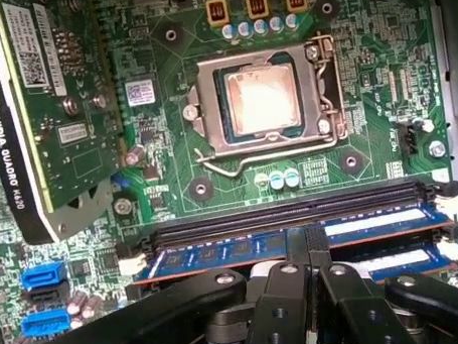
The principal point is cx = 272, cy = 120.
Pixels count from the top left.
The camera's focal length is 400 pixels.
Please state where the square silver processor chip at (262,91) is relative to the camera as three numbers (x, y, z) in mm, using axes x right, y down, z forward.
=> (-5, -14, 187)
